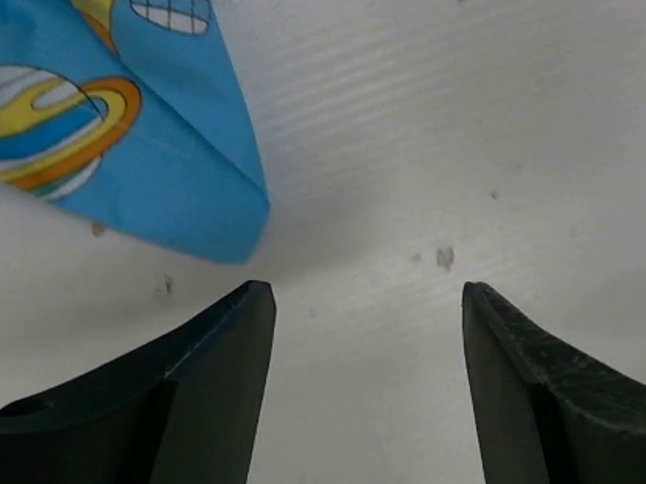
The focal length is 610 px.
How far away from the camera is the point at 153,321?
0.19 metres

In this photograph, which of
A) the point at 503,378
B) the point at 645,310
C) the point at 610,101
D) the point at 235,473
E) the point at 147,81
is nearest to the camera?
the point at 503,378

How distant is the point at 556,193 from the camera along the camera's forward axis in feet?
0.65

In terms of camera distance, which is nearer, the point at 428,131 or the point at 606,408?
the point at 606,408

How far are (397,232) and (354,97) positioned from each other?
1.77 inches

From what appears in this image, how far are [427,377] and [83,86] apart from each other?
0.14 metres

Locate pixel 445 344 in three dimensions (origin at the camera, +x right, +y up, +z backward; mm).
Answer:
(42, -35, -208)

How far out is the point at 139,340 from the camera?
0.20 m

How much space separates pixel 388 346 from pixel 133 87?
112 mm

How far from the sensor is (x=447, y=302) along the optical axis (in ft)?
0.67

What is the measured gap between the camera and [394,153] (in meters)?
0.19

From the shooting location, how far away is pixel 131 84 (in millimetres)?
174

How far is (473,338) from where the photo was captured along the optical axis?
0.417 feet

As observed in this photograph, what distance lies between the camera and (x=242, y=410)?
0.404 feet

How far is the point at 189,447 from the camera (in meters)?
0.09

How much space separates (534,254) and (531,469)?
0.14 m

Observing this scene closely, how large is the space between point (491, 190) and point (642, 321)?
0.265ft

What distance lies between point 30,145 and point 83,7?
0.04 meters

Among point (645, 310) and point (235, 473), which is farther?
point (645, 310)

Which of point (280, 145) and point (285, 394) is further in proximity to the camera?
point (285, 394)

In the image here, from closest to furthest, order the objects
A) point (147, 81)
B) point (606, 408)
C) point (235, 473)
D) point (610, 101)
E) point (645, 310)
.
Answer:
point (606, 408) → point (235, 473) → point (147, 81) → point (610, 101) → point (645, 310)

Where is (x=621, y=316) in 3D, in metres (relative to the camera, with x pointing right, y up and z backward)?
(0.109, -0.028, -0.213)

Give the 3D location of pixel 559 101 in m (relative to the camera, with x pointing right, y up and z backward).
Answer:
(0.077, 0.045, -0.189)
